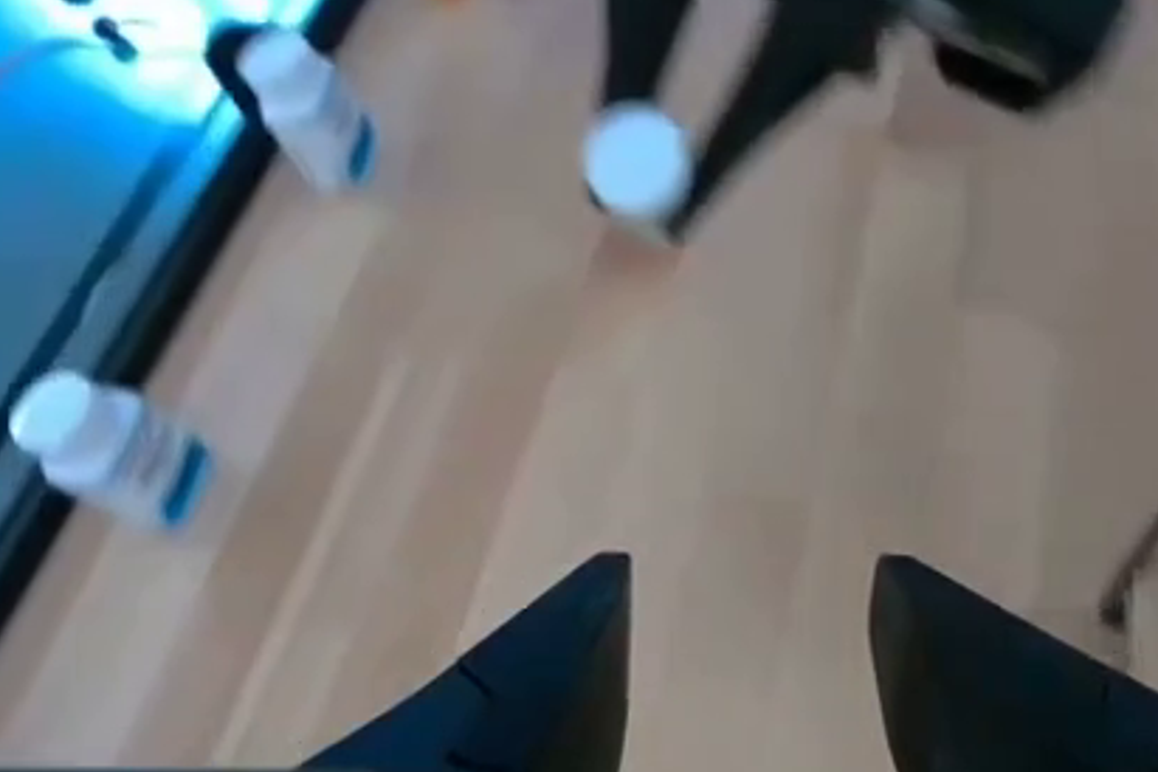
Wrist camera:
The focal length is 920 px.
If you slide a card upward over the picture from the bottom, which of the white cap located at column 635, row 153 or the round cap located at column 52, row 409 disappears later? The white cap
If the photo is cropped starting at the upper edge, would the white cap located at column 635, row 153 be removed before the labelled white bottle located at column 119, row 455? Yes
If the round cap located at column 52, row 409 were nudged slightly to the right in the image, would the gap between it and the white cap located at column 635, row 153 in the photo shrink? Yes
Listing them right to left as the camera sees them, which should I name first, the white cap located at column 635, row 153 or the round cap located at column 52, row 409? The white cap
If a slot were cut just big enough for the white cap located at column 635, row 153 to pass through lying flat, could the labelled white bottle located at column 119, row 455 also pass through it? No
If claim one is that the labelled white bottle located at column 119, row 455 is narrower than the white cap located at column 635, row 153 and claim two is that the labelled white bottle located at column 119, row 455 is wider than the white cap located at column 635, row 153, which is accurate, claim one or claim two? Claim two
